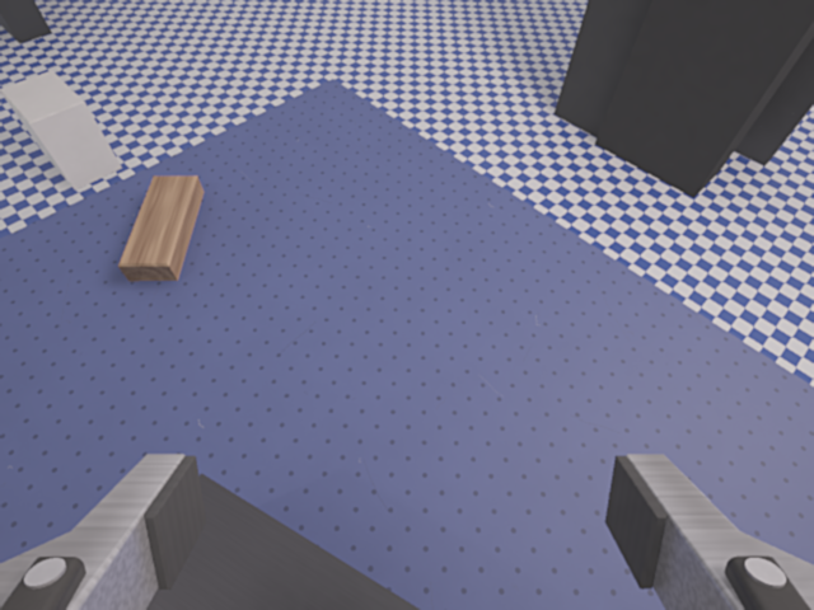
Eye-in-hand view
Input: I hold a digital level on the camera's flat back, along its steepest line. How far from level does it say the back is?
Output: 35°
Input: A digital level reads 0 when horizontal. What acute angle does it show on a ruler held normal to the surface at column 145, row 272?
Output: 1°
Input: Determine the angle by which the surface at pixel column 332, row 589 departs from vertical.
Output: 90°
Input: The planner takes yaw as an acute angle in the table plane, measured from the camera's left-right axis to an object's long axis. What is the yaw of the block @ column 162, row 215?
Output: 88°
